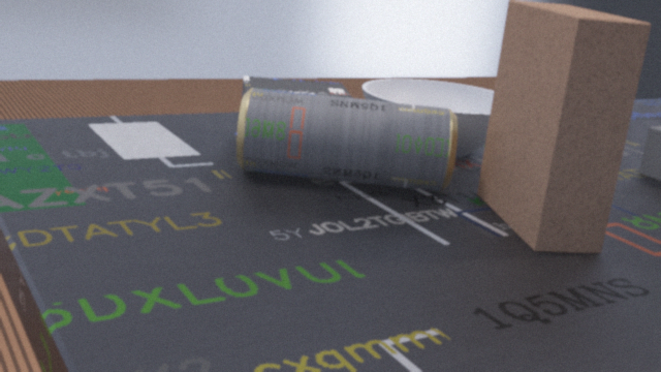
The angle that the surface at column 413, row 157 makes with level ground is 90°.
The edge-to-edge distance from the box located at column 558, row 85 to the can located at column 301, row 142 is 0.020 meters.
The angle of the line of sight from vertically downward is 72°.
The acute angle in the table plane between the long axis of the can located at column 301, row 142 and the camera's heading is 89°.
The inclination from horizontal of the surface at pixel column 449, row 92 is 64°.
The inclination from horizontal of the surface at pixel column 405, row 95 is 57°.
